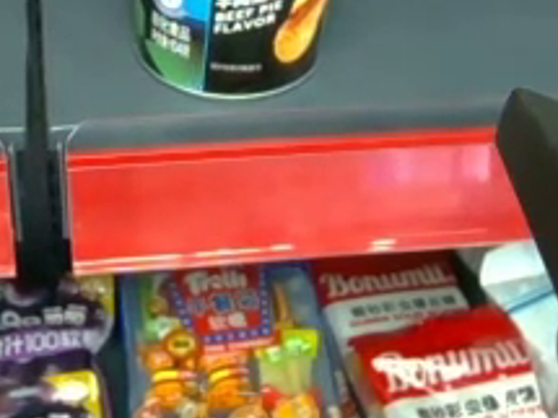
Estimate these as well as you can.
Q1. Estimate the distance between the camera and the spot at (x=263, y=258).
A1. 28.1 cm

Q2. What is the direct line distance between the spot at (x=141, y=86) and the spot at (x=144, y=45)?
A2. 1.6 cm

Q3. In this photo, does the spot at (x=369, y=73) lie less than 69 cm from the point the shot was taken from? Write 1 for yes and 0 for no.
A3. 1

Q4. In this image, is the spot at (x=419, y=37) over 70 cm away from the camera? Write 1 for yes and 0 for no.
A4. 0

